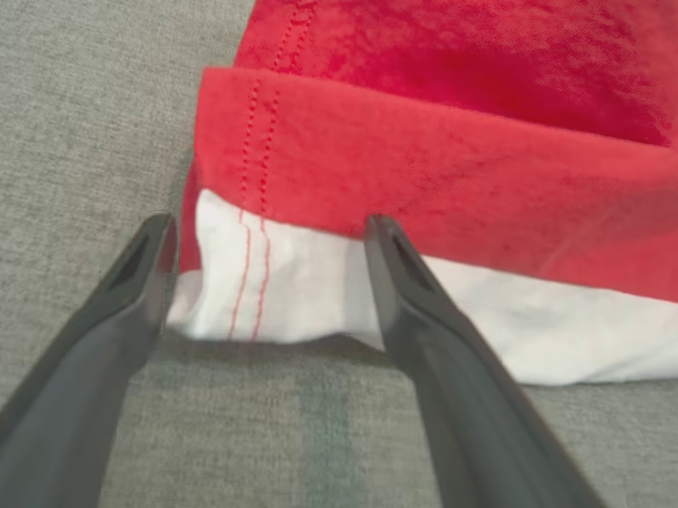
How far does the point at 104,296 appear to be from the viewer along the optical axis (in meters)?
0.076

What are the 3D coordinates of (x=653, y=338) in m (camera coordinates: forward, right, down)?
(0.153, 0.089, 0.024)

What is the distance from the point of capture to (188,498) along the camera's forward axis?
0.095 meters

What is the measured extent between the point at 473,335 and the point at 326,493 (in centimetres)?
5.2

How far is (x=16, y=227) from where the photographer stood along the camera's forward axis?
100 mm

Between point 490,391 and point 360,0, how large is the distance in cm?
11.1

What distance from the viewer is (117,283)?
79 millimetres

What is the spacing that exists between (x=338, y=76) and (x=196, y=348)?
3.35 inches

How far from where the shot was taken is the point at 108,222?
0.364ft

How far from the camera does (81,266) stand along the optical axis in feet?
0.339

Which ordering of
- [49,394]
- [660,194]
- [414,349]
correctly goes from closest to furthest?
1. [49,394]
2. [414,349]
3. [660,194]

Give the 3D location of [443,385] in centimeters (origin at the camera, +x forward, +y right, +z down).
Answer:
(7.6, 1.5, 1.9)

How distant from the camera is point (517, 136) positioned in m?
0.120

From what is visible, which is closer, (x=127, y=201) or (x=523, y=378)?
(x=127, y=201)

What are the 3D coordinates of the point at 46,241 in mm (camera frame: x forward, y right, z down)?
(102, -69, -2)

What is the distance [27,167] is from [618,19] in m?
0.165

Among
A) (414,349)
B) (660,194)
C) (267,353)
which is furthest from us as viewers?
(660,194)

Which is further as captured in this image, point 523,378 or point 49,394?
point 523,378

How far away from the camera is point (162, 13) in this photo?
158 millimetres

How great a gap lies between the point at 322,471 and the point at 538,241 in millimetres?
78

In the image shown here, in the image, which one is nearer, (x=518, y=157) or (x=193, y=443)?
(x=193, y=443)

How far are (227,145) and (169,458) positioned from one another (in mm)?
66

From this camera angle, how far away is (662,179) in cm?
13.4
